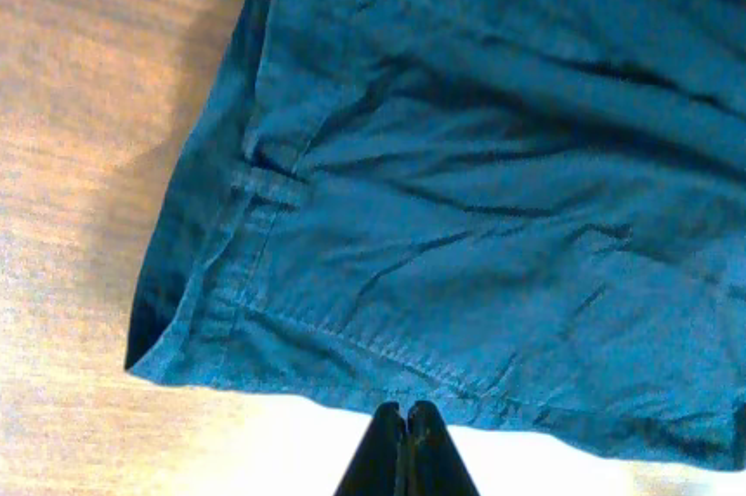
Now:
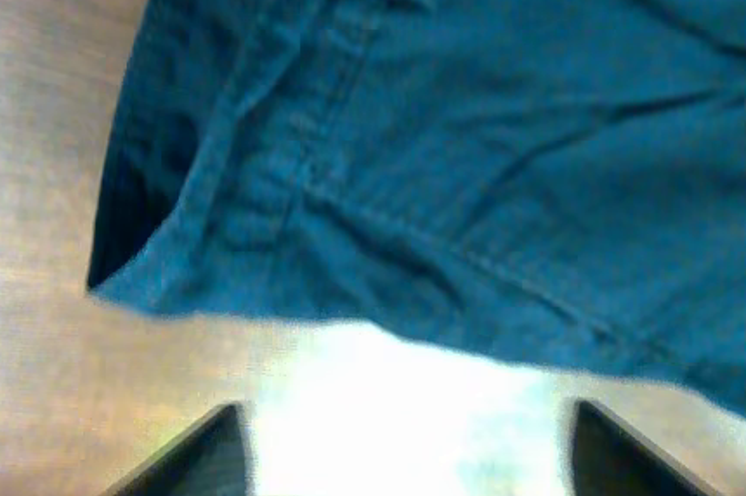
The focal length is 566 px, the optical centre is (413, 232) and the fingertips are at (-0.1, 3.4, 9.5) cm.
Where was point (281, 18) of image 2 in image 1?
[223, 222]
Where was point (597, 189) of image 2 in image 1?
[424, 292]
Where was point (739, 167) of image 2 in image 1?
[511, 270]
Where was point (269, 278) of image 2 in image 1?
[226, 358]
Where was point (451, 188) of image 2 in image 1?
[331, 299]
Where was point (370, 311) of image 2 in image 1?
[293, 381]
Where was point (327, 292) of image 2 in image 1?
[263, 368]
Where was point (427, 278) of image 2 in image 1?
[329, 359]
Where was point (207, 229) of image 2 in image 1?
[190, 330]
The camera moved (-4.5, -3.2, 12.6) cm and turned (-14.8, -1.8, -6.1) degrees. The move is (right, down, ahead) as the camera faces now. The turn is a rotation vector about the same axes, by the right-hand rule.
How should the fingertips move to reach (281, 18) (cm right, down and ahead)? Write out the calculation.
Match in image 1: (223, 222)
Lens distortion: small
With the camera's turn undone = (223, 222) rotated by (14.8, 1.8, 6.1) degrees = (245, 53)
Disparity in x = 245 - 281 = -36 px
Pixels from centre = 245 - 413 = -168 px
Depth = (focal length * move right - pixels from centre * move ahead) / disparity = (566 * (-4.5) - (-168) * 12.6) / (-36) = (-2547 - (-2116.8)) / (-36) = -430.2 / (-36) = 11.9 cm
Right of the camera = (x - centre x) * depth / focal length = (281 - 413) * 11.9 / 566 = -2.8 cm
Down from the camera = (y - centre y) * depth / focal length = (18 - 232) * 11.9 / 566 = -4.5 cm
Offset = (right, down, depth) - fingertips = (-2.8, -4.5, 11.9) - (-0.1, 3.4, 9.5) = (-2.7, -7.9, 2.4) cm
Between the fingers? no
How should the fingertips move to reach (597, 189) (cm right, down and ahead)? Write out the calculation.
Match in image 1: (424, 292)
Lens distortion: small
With the camera's turn undone = (424, 292) rotated by (14.8, 1.8, 6.1) degrees = (443, 147)
Disparity in x = 443 - 597 = -154 px
Pixels from centre = 443 - 413 = 30 px
Depth = (focal length * move right - pixels from centre * move ahead) / disparity = (566 * (-4.5) - 30 * 12.6) / (-154) = (-2547 - 378) / (-154) = -2925 / (-154) = 19.0 cm
Right of the camera = (x - centre x) * depth / focal length = (597 - 413) * 19.0 / 566 = 6.2 cm
Down from the camera = (y - centre y) * depth / focal length = (189 - 232) * 19.0 / 566 = -1.4 cm
Offset = (right, down, depth) - fingertips = (6.2, -1.4, 19.0) - (-0.1, 3.4, 9.5) = (6.3, -4.8, 9.5) cm
Between the fingers? no
